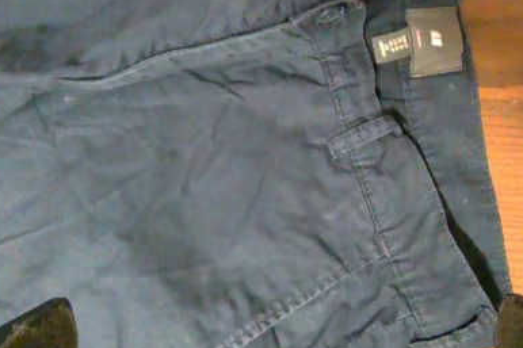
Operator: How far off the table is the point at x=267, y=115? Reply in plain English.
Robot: Its height is 0.0 cm.
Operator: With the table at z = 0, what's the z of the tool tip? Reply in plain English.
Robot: The tips are 18.2 cm up.
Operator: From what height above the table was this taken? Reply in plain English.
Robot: The camera is at 27.6 cm.
